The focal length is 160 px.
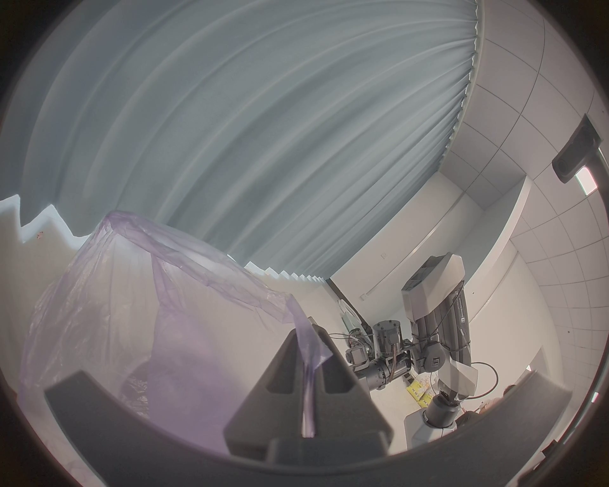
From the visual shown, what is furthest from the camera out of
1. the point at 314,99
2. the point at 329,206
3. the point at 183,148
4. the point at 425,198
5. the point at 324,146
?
the point at 425,198

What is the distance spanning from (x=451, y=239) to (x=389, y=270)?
1.098 m

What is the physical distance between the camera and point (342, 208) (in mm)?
1108

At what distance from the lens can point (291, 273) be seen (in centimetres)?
142.1

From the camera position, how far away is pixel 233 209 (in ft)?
1.959

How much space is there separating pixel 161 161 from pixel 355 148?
794 millimetres

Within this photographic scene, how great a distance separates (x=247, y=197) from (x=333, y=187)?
19.16 inches

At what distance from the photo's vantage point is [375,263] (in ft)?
7.459

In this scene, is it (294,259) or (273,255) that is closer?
(273,255)

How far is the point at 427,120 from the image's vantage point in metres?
0.891

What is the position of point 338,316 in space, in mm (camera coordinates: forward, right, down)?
(1666, 363, 787)

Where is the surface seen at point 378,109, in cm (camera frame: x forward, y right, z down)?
(58.0, 33.7, -61.6)

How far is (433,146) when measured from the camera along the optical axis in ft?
4.300

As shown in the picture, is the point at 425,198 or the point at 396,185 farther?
the point at 425,198

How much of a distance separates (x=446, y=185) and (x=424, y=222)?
0.767 m

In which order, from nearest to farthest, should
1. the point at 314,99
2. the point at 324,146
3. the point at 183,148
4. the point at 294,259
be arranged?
1. the point at 183,148
2. the point at 314,99
3. the point at 324,146
4. the point at 294,259

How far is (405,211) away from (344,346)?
6.662 feet

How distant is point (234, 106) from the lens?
11.93 inches

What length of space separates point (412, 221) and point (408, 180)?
83.7cm

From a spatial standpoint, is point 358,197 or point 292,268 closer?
point 358,197

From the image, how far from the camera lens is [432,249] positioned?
203.4 centimetres

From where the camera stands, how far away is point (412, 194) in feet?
6.845

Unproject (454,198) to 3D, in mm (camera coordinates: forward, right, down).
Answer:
(1958, 2326, -700)
